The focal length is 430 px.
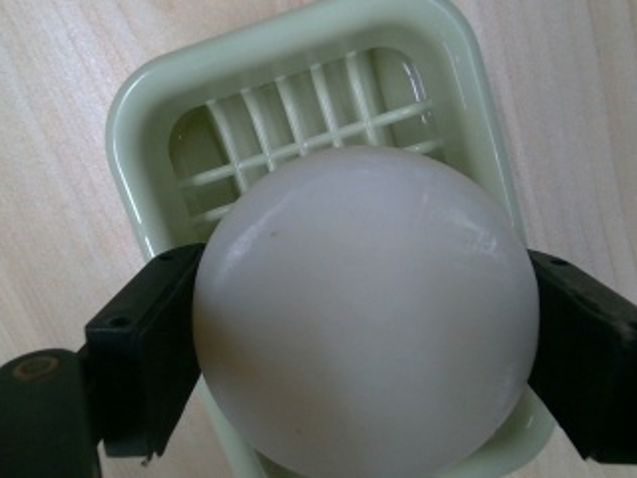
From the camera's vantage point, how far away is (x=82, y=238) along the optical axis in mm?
131

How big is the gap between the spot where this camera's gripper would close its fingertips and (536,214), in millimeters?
63

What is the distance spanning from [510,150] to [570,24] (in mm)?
37

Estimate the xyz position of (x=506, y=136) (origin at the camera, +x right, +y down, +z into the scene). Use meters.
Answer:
(0.055, -0.030, 0.126)

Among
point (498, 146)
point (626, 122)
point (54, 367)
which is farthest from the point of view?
point (626, 122)

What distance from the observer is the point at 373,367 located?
0.074m

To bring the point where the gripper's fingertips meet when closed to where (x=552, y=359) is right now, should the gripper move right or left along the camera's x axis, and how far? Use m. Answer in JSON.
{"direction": "right", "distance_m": 0.036}

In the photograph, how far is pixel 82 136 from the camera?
125 mm

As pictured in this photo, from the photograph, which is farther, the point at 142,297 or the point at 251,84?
the point at 251,84

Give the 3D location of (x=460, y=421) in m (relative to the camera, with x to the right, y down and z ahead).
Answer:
(0.025, 0.032, 0.076)

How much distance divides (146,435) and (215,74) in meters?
0.074

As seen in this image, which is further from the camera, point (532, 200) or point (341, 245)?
point (532, 200)

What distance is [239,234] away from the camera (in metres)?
0.072

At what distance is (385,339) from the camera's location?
7.3cm

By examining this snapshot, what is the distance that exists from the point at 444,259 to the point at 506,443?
0.069m

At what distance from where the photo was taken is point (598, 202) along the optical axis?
130 millimetres

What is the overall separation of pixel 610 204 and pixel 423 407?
0.319ft

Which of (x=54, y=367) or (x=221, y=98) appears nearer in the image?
(x=54, y=367)

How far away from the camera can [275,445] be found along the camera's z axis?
0.256ft

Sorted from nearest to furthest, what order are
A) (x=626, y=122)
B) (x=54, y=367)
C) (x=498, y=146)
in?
1. (x=54, y=367)
2. (x=498, y=146)
3. (x=626, y=122)

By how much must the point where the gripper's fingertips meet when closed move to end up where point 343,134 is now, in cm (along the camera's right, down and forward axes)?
(-0.1, -3.4, 0.0)

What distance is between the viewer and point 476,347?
0.074 metres

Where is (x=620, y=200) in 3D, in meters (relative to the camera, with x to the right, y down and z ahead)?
(0.090, -0.012, 0.130)

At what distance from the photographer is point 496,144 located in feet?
0.327

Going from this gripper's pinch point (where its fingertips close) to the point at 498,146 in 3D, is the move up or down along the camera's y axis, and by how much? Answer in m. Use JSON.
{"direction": "up", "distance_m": 0.028}
